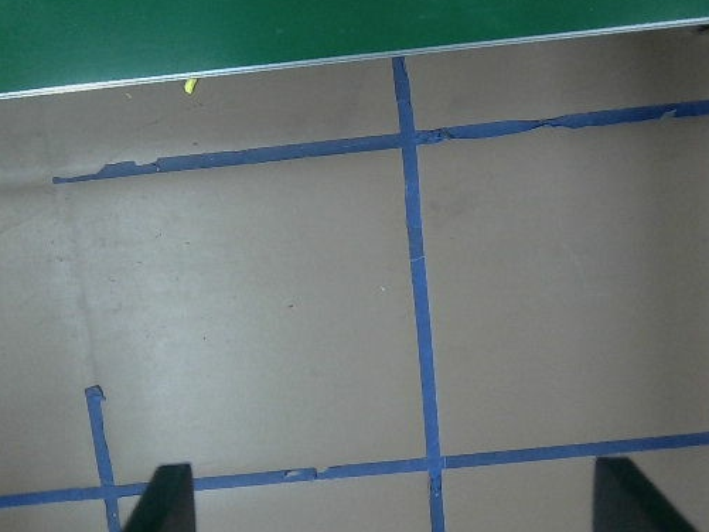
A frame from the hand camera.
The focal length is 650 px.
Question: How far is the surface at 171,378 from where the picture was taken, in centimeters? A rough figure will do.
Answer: About 48 centimeters.

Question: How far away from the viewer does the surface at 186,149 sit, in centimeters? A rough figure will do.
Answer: About 45 centimeters from the camera.

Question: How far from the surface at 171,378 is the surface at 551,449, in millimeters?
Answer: About 286 millimeters apart.

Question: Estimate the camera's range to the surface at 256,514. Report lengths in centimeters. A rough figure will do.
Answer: 50 centimeters.

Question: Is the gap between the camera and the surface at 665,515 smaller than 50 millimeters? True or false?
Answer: false

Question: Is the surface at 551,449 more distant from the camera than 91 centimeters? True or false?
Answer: false

